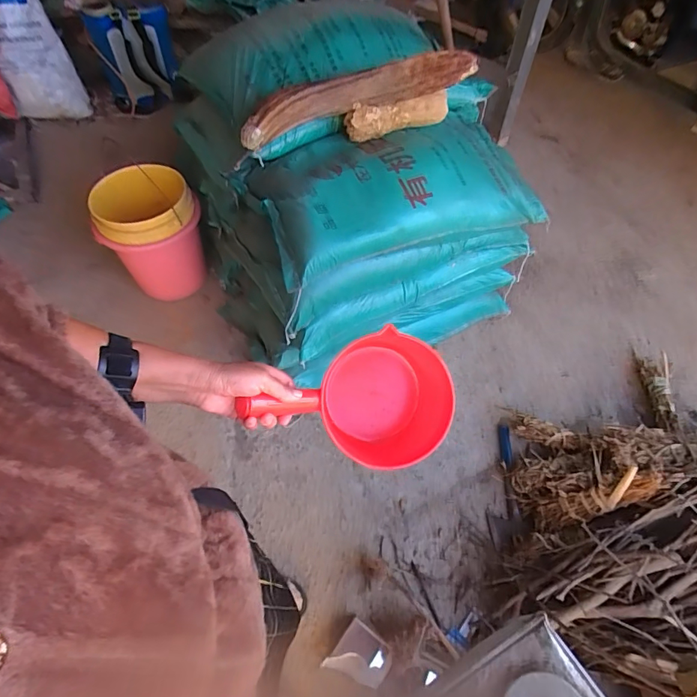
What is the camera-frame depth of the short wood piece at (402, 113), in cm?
126.2
